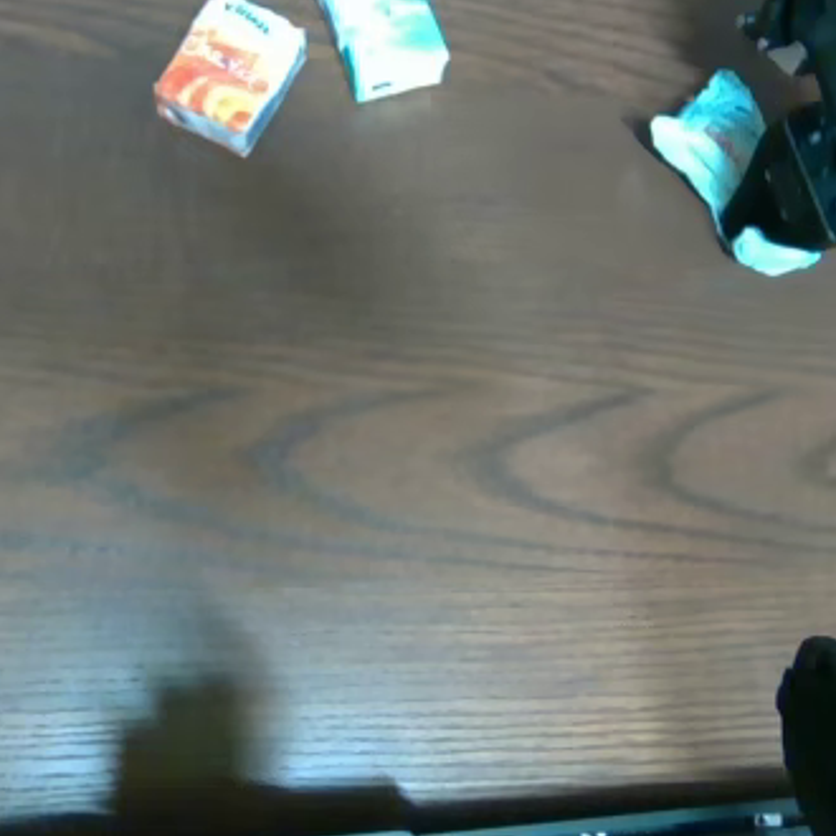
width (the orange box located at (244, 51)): 0.055 m.
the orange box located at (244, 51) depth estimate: 0.421 m.
